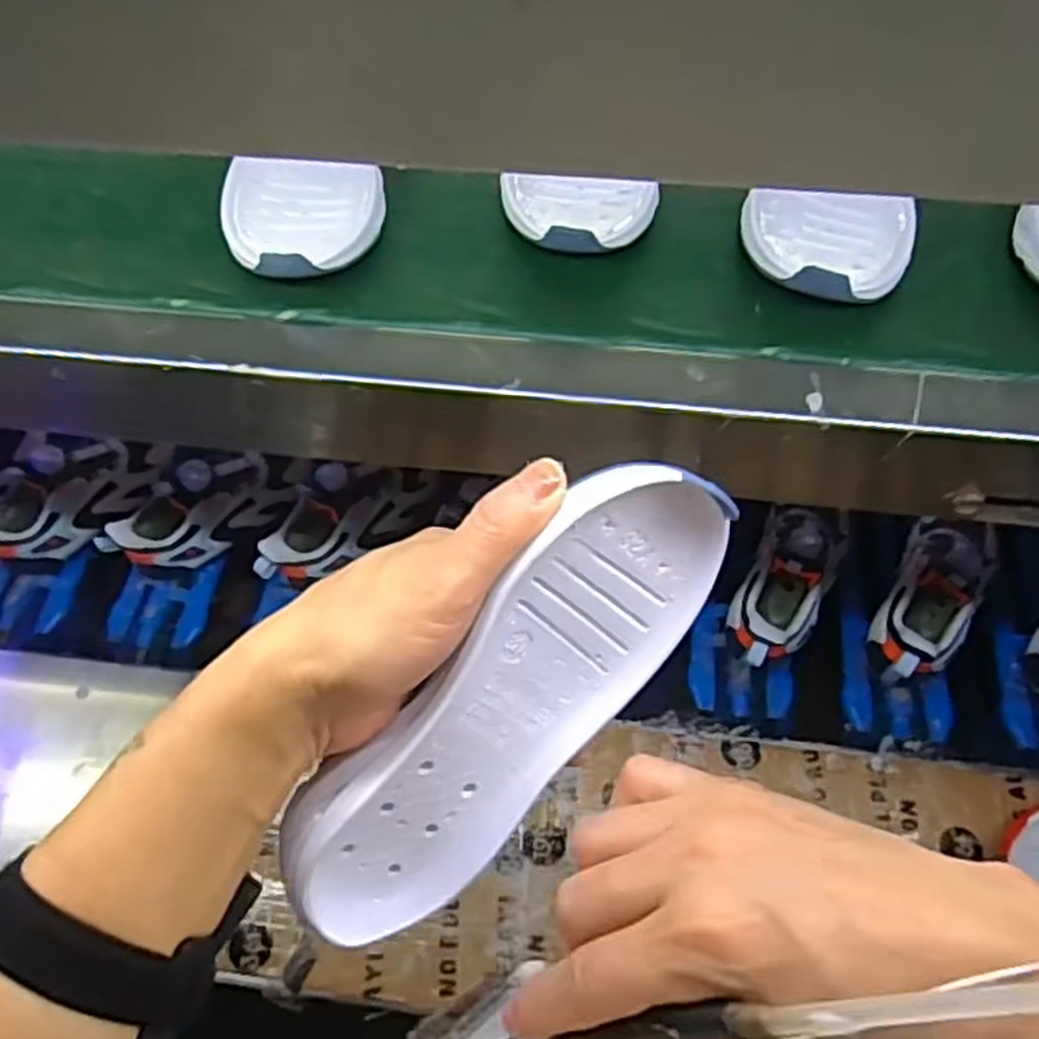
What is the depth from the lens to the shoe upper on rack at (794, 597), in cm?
75.9
